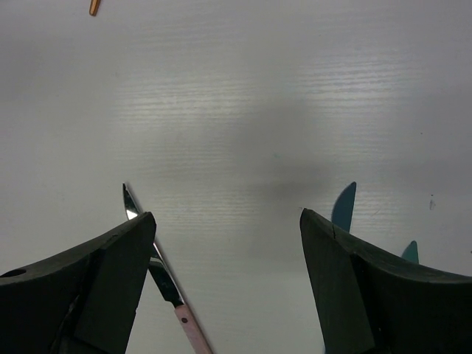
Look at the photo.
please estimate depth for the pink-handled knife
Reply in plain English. Relative to the camera, the pink-handled knife sits at a depth of 0.258 metres.
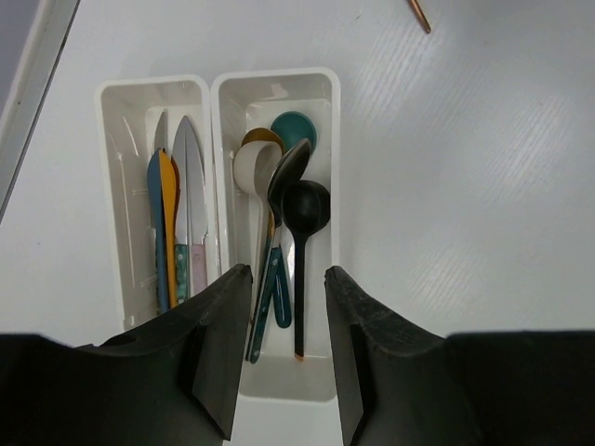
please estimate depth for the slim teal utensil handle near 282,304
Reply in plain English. Relative to the camera, the slim teal utensil handle near 282,304 sits at a depth of 0.341 metres.
